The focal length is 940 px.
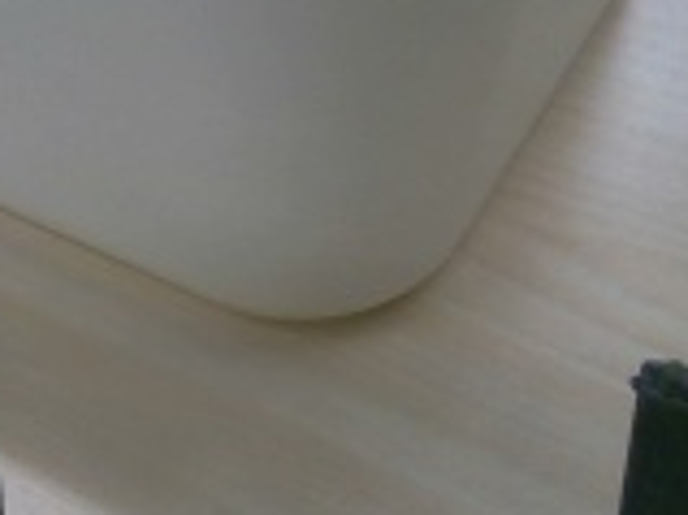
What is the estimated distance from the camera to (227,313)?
0.557ft

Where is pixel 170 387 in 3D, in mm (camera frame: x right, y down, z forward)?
(-30, 22, 159)

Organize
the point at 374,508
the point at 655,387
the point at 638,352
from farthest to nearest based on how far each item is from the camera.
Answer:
the point at 638,352, the point at 374,508, the point at 655,387

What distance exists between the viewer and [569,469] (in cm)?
15.5

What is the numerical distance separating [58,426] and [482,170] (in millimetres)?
83

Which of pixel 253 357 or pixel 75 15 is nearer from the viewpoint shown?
pixel 75 15

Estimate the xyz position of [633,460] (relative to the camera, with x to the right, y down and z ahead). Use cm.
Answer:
(2.9, 2.1, 10.0)

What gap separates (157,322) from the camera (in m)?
0.168

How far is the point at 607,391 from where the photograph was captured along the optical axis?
0.546 ft

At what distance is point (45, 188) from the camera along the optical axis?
163 mm

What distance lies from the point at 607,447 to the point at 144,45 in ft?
0.319

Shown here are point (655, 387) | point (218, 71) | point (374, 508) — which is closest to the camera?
point (655, 387)

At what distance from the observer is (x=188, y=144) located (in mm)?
136

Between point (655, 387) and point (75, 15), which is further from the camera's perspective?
point (75, 15)

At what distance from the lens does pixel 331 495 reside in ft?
0.486

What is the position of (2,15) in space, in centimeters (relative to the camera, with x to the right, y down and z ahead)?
(-4.9, -3.5, 13.3)

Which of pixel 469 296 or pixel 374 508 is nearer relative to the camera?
pixel 374 508

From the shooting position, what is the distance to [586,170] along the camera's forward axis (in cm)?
20.3

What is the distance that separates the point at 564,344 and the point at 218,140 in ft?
0.248

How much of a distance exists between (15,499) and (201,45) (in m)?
0.077

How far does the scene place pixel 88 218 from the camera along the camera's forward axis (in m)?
0.164

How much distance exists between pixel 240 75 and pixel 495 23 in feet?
0.111

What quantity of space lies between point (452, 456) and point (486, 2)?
0.071 meters
